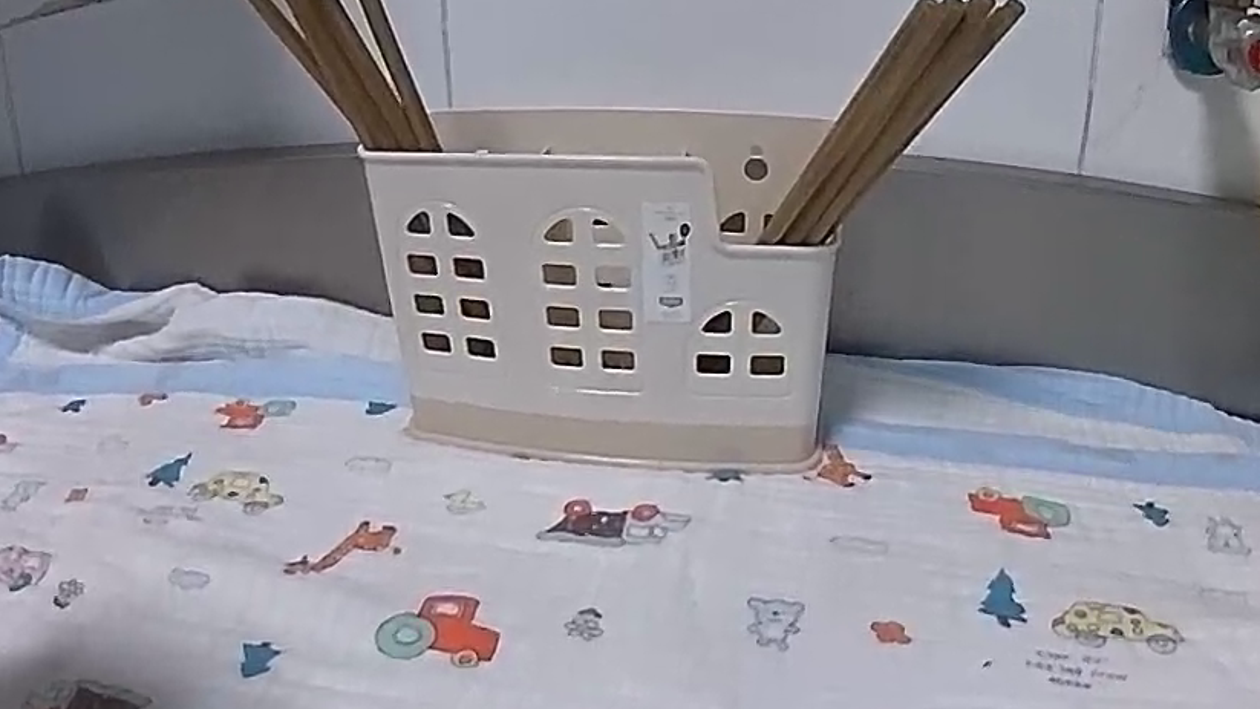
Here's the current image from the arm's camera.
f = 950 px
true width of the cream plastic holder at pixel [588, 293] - 0.187 meters
